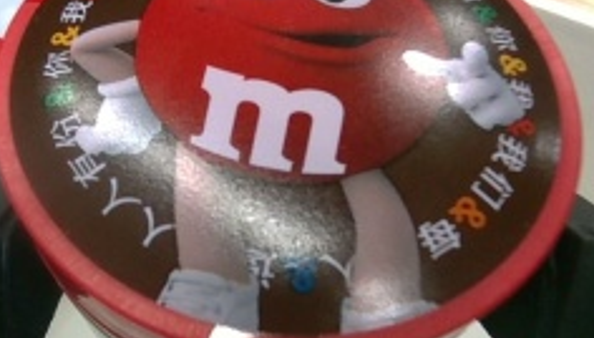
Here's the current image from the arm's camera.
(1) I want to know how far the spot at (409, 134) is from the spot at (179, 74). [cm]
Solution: About 2.9 cm, straight-line.
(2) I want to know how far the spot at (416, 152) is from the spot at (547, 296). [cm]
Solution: About 2.9 cm, straight-line.
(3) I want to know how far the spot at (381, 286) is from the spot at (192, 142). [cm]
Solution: About 2.7 cm, straight-line.
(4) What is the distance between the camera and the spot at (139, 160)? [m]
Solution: Maybe 0.062 m.
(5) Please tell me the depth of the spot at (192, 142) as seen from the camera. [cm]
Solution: Looks like 6.4 cm.
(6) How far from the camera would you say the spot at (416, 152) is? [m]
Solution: Roughly 0.068 m.
